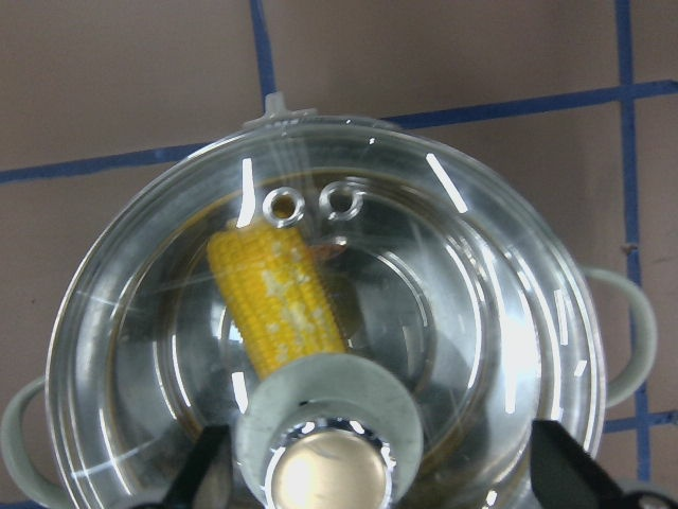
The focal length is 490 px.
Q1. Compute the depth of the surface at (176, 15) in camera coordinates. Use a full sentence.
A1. The surface at (176, 15) lies at roughly 31.3 centimeters from the camera.

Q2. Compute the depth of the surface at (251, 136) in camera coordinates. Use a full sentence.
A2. The surface at (251, 136) lies at roughly 20.9 centimeters from the camera.

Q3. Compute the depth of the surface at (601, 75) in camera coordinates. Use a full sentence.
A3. The surface at (601, 75) lies at roughly 32.5 centimeters from the camera.

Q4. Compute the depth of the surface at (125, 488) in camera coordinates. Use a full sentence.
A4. The surface at (125, 488) lies at roughly 22.6 centimeters from the camera.

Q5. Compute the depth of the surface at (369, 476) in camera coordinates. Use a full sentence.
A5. The surface at (369, 476) lies at roughly 15.2 centimeters from the camera.

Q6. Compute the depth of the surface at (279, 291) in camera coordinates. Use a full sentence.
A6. The surface at (279, 291) lies at roughly 24.3 centimeters from the camera.

